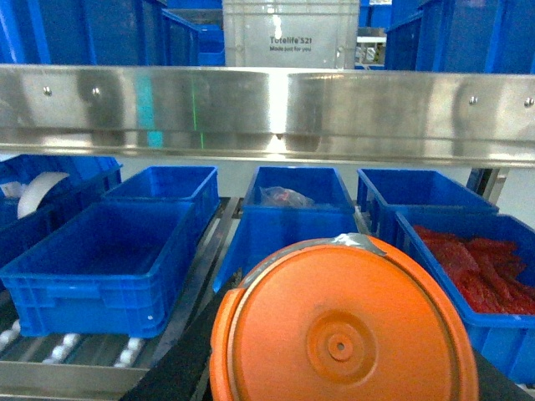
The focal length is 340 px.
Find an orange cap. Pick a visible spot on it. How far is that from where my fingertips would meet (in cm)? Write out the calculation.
Where the fingertips would meet: pixel (303, 284), depth ~ 10.1 cm
Orange cap: pixel (333, 321), depth ~ 6.4 cm
Forward = object depth - fingertip depth = 6.4 - 10.1 = -3.7 cm
Right of the fingertips ~ 0.2 cm
Down from the fingertips ~ -0.1 cm
Total distance = sqrt(forward**2 + right**2 + down**2) = sqrt((-3.7)**2 + 0.2**2 + (-0.1)**2) = 3.7 cm
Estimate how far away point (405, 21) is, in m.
0.94
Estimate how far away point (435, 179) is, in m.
1.35
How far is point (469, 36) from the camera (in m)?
0.52
